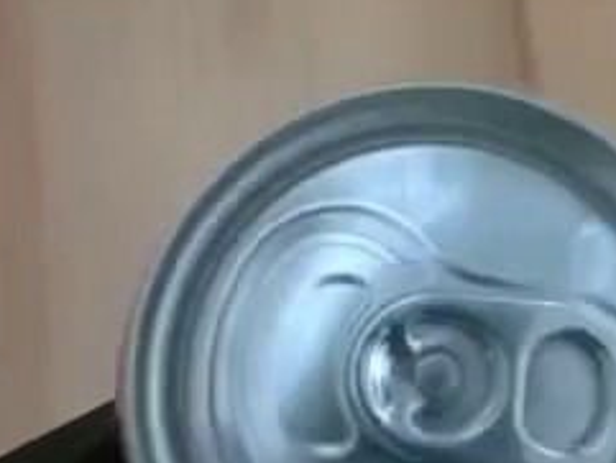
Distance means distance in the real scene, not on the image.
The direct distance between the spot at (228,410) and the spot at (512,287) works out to 34 mm.
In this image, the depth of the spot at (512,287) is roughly 91 mm.
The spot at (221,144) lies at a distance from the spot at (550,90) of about 82 mm.
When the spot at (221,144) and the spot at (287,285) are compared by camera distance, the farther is the spot at (221,144).
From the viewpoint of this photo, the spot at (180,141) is 209 mm away.
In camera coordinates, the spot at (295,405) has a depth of 91 mm.
